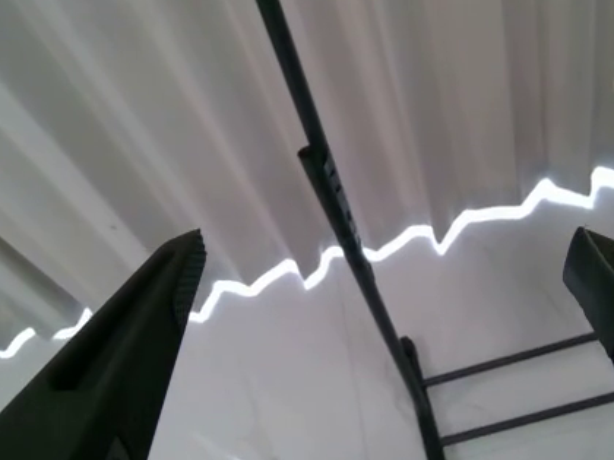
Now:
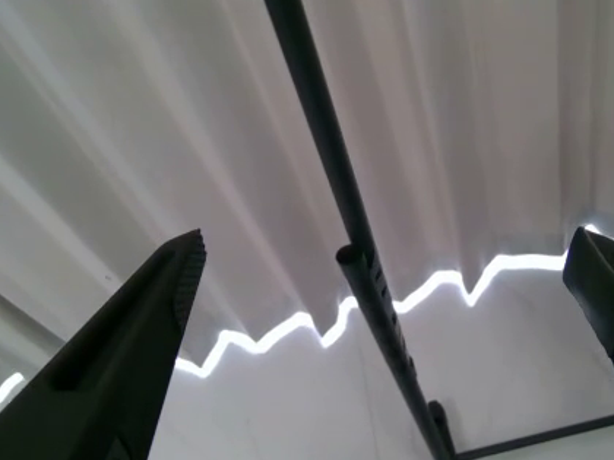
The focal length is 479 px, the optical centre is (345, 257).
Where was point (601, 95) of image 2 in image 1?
[550, 60]
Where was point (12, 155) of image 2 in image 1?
[29, 113]
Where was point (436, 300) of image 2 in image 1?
[409, 251]
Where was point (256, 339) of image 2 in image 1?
[248, 284]
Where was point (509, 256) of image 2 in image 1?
[475, 210]
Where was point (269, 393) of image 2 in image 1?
[259, 335]
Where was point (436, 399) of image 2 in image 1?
[407, 335]
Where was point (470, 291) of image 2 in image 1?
[439, 242]
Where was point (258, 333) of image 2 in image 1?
[250, 279]
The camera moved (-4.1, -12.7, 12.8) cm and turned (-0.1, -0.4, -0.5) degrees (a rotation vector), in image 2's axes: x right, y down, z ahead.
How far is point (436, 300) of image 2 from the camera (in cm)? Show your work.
Same point in image 1: (409, 251)
Lens distortion: small
Corrected for the turn = (409, 251) rotated by (0.1, 0.4, 0.5) degrees = (412, 251)
Parallax in y = 251 - 300 = -49 px
Pixels from centre = 251 - 257 = -6 px
Depth = (focal length * move down - pixels from centre * move ahead) / parallax = (479 * (-12.7) - (-6) * 12.8) / (-49) = (-6083.3 - (-76.8)) / (-49) = -6006.5 / (-49) = 122.6 cm
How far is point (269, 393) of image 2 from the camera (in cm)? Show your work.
Same point in image 1: (259, 335)
Lens distortion: small
Corrected for the turn = (259, 335) rotated by (0.1, 0.4, 0.5) degrees = (262, 333)
Parallax in y = 333 - 393 = -60 px
Pixels from centre = 333 - 257 = 76 px
Depth = (focal length * move down - pixels from centre * move ahead) / parallax = (479 * (-12.7) - 76 * 12.8) / (-60) = (-6083.3 - 972.8) / (-60) = -7056.1 / (-60) = 117.6 cm
